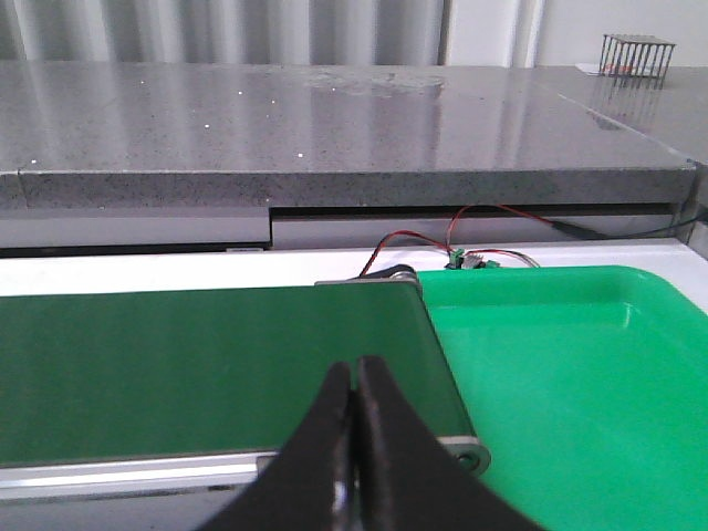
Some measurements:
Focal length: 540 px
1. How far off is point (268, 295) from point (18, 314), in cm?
about 16.0 centimeters
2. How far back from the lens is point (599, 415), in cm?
about 37.7 centimeters
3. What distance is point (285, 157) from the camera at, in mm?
about 565 millimeters
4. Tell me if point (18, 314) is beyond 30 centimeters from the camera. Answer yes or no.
yes
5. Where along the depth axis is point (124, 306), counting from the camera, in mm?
about 368 millimeters
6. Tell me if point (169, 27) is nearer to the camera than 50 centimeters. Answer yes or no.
no
